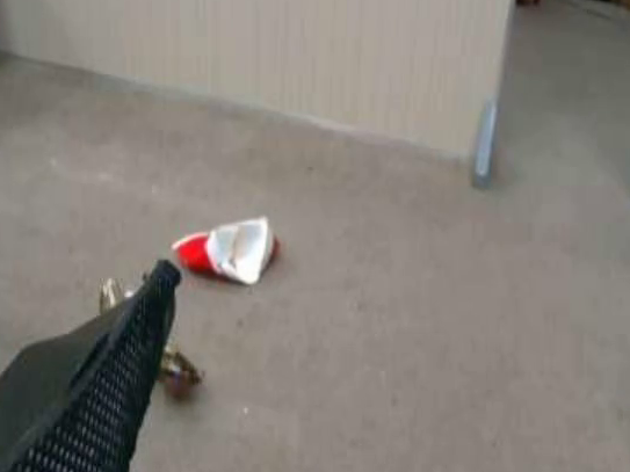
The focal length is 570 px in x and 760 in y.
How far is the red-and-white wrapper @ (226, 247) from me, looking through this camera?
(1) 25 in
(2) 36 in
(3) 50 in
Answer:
2
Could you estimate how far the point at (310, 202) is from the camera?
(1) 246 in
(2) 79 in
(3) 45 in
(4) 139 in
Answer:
3
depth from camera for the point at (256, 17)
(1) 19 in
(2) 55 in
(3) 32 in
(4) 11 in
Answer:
2
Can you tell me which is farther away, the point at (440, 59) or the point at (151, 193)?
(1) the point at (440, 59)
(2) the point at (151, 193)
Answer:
1
